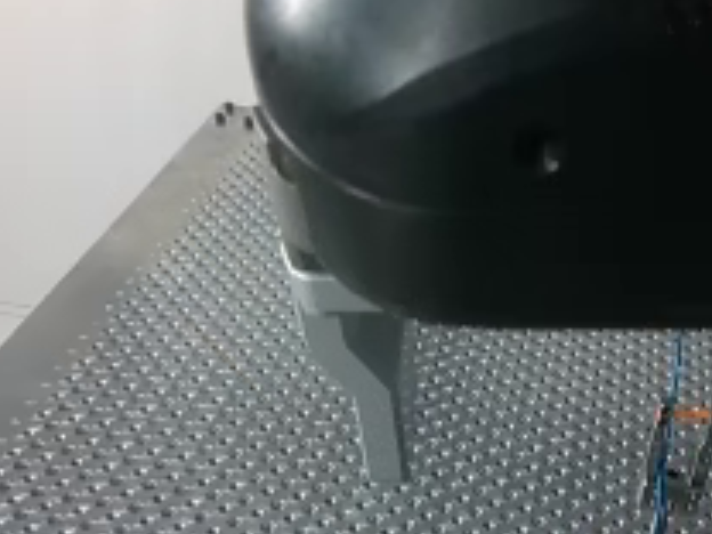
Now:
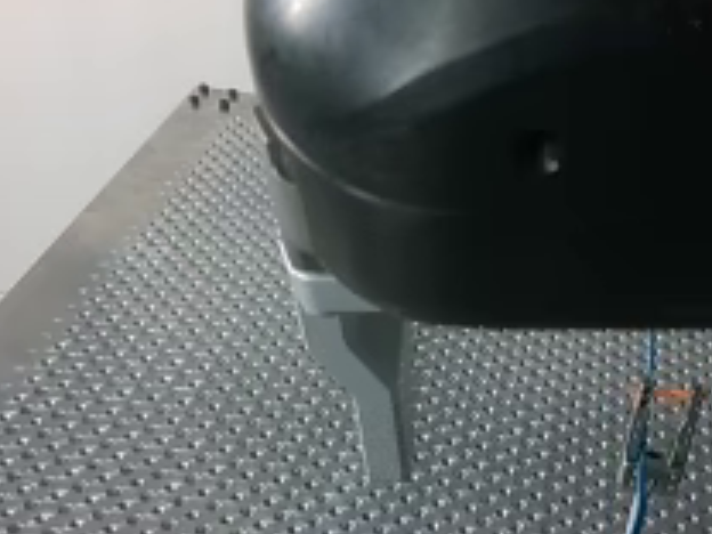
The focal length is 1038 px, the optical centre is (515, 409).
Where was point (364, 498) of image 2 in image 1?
[384, 514]
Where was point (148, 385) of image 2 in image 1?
[172, 401]
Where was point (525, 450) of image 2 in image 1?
[545, 467]
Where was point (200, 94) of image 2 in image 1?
[225, 111]
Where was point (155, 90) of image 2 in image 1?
[181, 108]
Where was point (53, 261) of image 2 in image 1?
[78, 278]
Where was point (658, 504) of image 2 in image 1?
[678, 523]
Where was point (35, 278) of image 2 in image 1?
[61, 295]
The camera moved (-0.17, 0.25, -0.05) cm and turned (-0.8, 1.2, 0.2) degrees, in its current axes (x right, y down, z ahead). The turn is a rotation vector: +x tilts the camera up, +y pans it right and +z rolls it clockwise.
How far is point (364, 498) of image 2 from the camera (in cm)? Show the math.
Match in image 1: (384, 514)
Lens distortion: small
Without the rotation = (384, 514) rotated by (0.8, -1.2, -0.2) degrees = (362, 500)
Disparity in x = 362 - 364 = -2 px, too small to triangulate
Depth ≈ 64.1 cm
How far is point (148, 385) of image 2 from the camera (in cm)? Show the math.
Match in image 1: (172, 401)
Lens distortion: small
Without the rotation = (172, 401) rotated by (0.8, -1.2, -0.2) degrees = (148, 388)
Disparity in y = 388 - 385 = 3 px, too small to triangulate
Depth ≈ 70.3 cm
